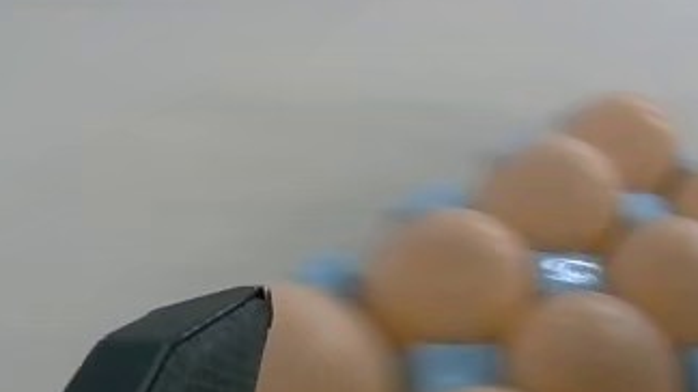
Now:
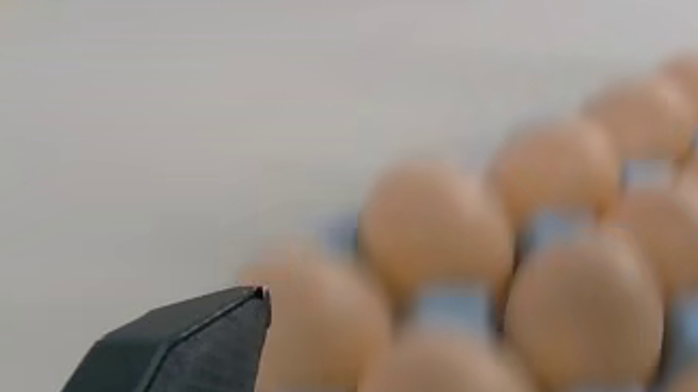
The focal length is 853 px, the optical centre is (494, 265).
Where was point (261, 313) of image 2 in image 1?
on the gripper
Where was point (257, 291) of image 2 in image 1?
on the gripper
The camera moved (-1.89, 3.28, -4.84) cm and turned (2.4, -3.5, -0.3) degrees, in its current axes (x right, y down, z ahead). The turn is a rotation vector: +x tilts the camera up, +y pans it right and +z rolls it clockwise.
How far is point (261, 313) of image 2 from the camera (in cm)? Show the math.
In image 1: it moves with the camera, so can't triangulate
Estimated depth ≈ 10.2 cm
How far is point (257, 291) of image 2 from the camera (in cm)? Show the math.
In image 1: it moves with the camera, so can't triangulate
Estimated depth ≈ 10.1 cm
